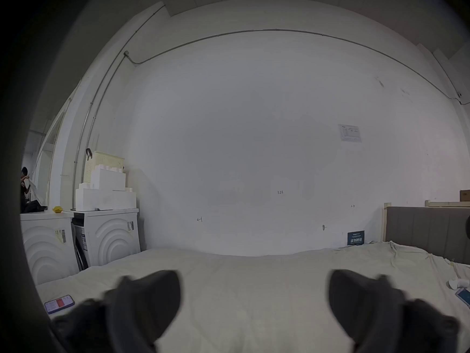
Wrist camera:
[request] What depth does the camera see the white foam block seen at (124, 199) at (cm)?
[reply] 99.3
